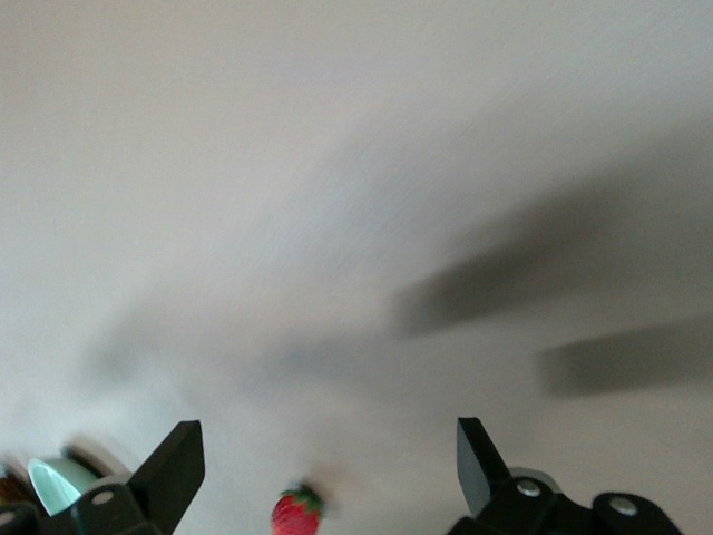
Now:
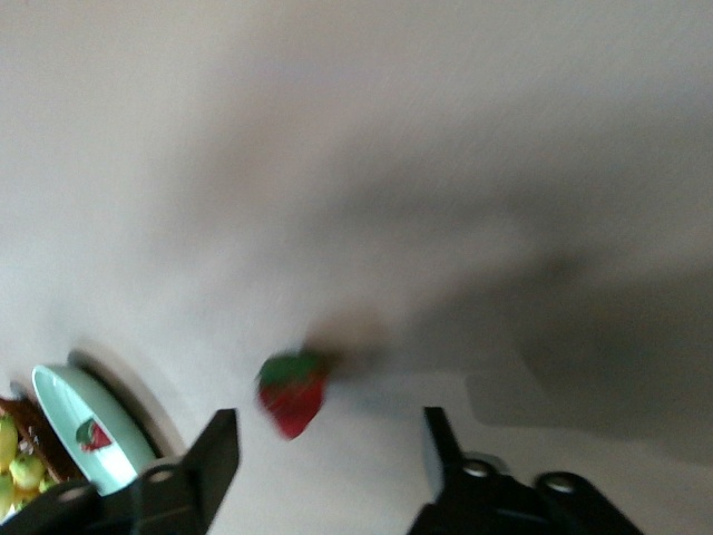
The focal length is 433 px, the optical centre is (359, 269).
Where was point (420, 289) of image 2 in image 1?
[323, 435]
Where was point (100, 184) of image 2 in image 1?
[101, 330]
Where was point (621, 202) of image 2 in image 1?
[415, 411]
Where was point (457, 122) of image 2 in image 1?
[332, 357]
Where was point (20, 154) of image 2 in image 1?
[32, 295]
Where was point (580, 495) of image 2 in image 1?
on the gripper
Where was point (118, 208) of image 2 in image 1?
[115, 348]
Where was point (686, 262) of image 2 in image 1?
[449, 445]
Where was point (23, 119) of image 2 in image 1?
[38, 275]
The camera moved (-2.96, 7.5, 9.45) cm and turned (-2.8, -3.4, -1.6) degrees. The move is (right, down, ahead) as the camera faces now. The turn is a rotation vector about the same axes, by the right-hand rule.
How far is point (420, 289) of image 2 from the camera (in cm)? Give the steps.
Match in image 1: (323, 435)
Lens distortion: small
Without the rotation = (323, 435) rotated by (2.8, 3.4, 1.6) degrees = (345, 410)
Parallax in y = 410 - 289 = 121 px
Pixels from centre = 410 - 269 = 141 px
Depth = (focal length * move down - pixels from centre * move ahead) / parallax = (433 * 7.5 - 141 * 9.45) / 121 = (3247.5 - 1332.45) / 121 = 1915.05 / 121 = 15.8 cm
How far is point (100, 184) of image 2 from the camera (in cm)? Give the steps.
Match in image 1: (101, 330)
Lens distortion: small
Without the rotation = (101, 330) rotated by (2.8, 3.4, 1.6) degrees = (135, 300)
Parallax in y = 300 - 184 = 116 px
Pixels from centre = 300 - 269 = 31 px
Depth = (focal length * move down - pixels from centre * move ahead) / parallax = (433 * 7.5 - 31 * 9.45) / 116 = (3247.5 - 292.95) / 116 = 2954.55 / 116 = 25.5 cm
